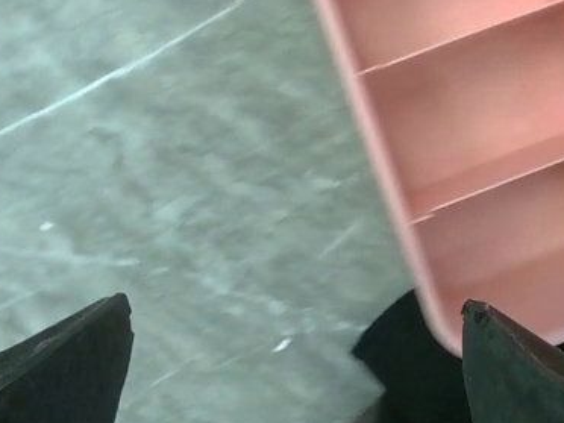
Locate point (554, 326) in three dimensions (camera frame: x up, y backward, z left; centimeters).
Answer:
(-4.5, -25.2, -10.7)

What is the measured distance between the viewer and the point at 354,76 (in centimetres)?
23.8

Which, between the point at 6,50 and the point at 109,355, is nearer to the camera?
the point at 109,355

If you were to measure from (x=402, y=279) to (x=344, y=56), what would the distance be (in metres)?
0.14

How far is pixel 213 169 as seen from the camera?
323 millimetres

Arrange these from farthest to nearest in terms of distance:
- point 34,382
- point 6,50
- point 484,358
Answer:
point 6,50
point 484,358
point 34,382

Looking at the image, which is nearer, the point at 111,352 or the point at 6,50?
the point at 111,352

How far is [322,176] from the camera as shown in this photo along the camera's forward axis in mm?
324

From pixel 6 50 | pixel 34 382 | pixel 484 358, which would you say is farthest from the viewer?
pixel 6 50

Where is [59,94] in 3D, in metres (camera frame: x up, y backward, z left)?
(0.055, -0.318, 0.105)

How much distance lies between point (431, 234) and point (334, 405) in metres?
0.10

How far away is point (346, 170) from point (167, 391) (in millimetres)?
143

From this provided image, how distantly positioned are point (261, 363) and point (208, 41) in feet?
0.53

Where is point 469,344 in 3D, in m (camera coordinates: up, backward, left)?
(-0.028, -0.138, -0.040)

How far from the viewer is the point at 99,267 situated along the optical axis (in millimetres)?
326

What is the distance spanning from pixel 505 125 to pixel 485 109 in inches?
0.50

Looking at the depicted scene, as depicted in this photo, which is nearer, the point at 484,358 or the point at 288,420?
the point at 484,358

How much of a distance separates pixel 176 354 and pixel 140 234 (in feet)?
0.21

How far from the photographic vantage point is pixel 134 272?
0.33m

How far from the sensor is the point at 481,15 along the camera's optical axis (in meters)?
0.32

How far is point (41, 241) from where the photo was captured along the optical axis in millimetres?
324

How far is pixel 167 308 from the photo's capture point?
32.9 centimetres

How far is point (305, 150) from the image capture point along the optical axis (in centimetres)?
32.3
